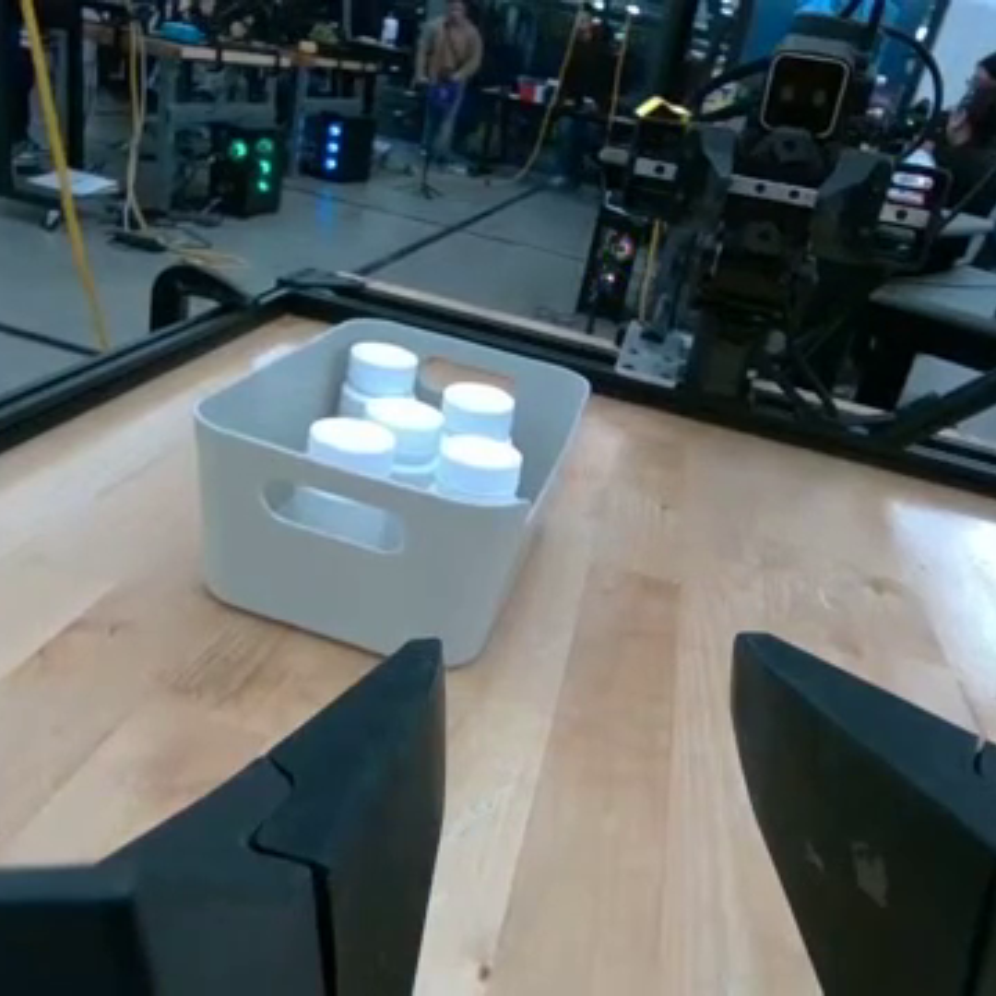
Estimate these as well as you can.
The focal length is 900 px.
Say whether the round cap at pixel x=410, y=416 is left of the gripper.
yes
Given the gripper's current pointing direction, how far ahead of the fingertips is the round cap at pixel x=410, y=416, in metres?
About 0.301 metres.
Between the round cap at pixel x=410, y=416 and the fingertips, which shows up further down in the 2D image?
The fingertips.
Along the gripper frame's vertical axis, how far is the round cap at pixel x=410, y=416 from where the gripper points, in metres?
0.045 metres down.
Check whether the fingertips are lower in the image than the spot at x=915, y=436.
Yes.
